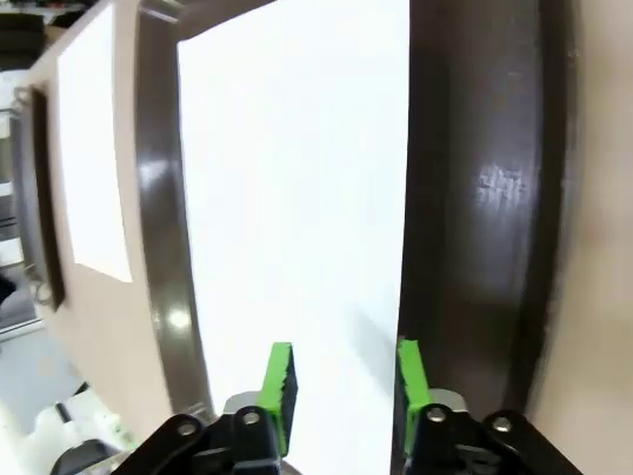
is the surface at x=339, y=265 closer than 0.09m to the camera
Nope
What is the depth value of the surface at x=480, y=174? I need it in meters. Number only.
0.157
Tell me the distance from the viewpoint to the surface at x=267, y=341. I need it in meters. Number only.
0.269
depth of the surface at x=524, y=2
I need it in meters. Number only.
0.128
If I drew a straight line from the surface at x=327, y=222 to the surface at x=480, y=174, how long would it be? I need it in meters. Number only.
0.084
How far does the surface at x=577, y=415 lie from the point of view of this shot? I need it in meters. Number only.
0.146
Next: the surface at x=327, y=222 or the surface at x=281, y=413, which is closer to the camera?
surface at x=281, y=413
